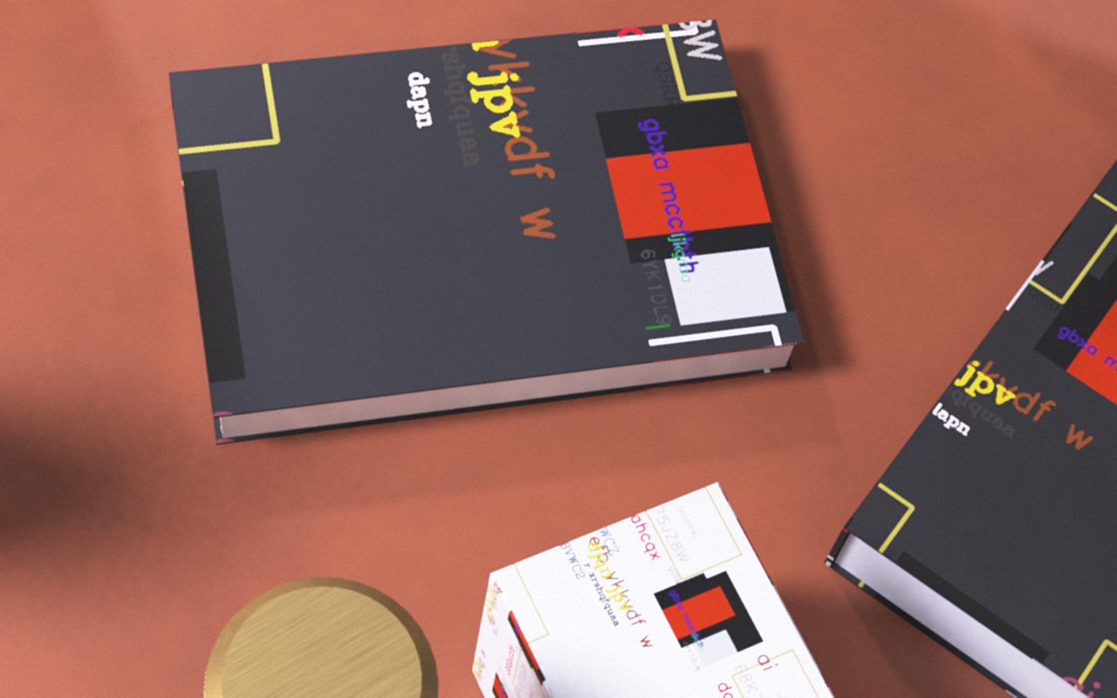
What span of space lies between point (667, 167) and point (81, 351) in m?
0.194

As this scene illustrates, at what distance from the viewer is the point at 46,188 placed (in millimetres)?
698

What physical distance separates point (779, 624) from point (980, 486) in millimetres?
109

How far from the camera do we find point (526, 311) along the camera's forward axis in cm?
67.1

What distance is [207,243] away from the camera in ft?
2.203

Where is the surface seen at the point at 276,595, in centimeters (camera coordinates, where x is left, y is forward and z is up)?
(6.5, 50.0, -5.7)

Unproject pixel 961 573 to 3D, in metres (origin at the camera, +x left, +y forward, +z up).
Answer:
(-0.118, 0.635, -0.066)

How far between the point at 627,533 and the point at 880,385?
149mm

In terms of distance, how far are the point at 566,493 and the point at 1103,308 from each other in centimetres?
17.9

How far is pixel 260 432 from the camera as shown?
0.663 m

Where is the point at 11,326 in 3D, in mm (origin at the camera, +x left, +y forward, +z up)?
(169, 674, 7)

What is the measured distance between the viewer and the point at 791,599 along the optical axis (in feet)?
2.154

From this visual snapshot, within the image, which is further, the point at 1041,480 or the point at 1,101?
the point at 1,101

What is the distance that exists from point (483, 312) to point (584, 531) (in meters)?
0.074

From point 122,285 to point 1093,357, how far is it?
0.998 feet

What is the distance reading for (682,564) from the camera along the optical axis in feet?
1.886

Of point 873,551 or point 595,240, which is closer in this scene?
point 873,551

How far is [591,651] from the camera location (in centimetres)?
56.1

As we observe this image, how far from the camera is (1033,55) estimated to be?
762mm

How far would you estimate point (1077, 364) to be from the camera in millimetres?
672
